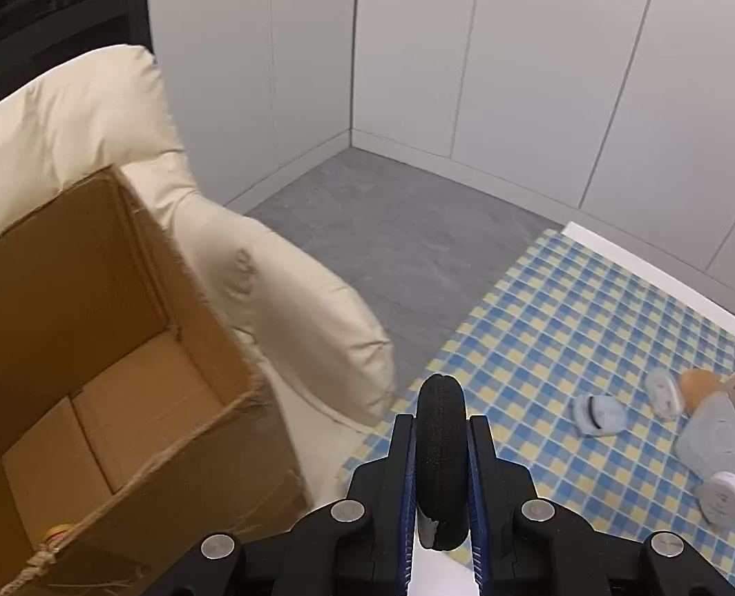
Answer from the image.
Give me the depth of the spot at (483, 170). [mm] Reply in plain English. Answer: 1348 mm, roughly.
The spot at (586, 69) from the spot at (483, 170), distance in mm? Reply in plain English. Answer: I get 509 mm.
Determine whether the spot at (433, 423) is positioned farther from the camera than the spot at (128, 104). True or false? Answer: False.
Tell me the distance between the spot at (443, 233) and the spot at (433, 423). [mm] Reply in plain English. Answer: About 1180 mm, straight-line.
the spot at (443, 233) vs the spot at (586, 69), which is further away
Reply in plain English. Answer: The spot at (443, 233) sits farther back.
